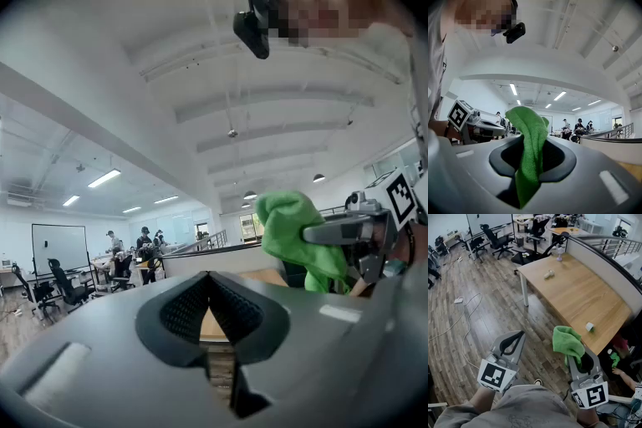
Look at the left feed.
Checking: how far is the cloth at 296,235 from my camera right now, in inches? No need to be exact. 6 inches
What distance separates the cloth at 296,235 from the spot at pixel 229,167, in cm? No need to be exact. 549 centimeters
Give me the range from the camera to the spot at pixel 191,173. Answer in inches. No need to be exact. 123 inches
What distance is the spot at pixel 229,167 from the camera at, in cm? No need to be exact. 522 centimeters
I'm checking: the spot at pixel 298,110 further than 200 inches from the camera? no
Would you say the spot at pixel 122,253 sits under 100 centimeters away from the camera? no
